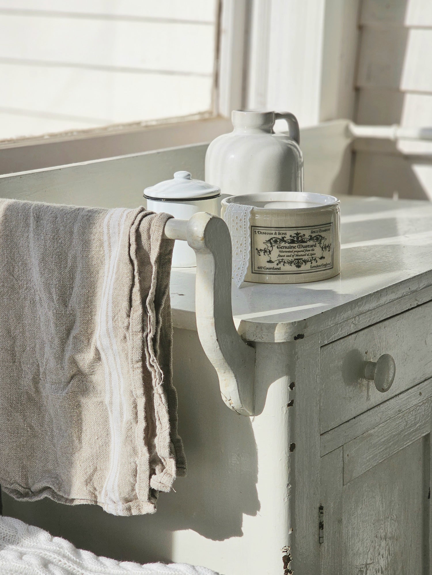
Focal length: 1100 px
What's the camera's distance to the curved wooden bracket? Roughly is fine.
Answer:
110 cm.
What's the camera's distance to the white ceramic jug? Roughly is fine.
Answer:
143 cm.
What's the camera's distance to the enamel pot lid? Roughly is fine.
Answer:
133 cm.
